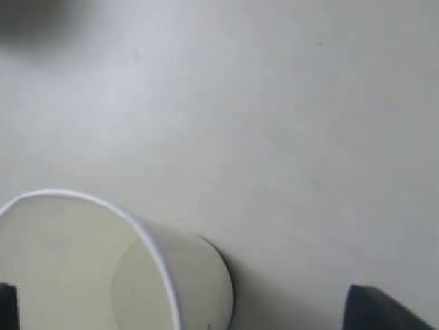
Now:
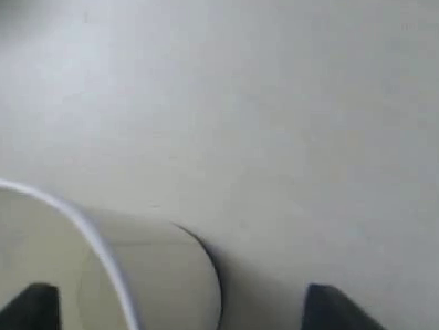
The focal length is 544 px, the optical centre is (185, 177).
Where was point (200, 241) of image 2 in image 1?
[219, 252]
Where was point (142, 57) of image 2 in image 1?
[180, 92]
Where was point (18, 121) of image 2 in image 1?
[70, 138]
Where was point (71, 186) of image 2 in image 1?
[112, 196]
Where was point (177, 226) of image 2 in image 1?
[200, 237]
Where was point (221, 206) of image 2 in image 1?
[239, 223]
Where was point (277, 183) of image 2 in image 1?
[286, 207]
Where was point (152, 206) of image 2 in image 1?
[180, 218]
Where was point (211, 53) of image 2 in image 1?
[239, 94]
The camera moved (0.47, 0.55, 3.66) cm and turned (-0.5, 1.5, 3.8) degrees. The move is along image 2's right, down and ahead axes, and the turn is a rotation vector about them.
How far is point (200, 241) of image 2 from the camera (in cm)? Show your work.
Same point in image 1: (219, 252)
Lens distortion: small
Without the rotation = (219, 252) rotated by (0.5, -1.5, -3.8) degrees = (209, 245)
Disparity in x = 209 - 200 = 9 px, too small to triangulate
Estimated depth ≈ 18.6 cm
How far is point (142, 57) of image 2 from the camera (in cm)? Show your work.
Same point in image 1: (180, 92)
Lens distortion: small
Without the rotation = (180, 92) rotated by (0.5, -1.5, -3.8) degrees = (160, 88)
Disparity in y = 88 - 57 = 31 px
Pixels from centre = 88 - 177 = -89 px
Depth = (focal length * move down - pixels from centre * move ahead) / disparity = (544 * 0.55 - (-89) * 3.66) / 31 = (299.2 - (-325.74)) / 31 = 624.94 / 31 = 20.2 cm
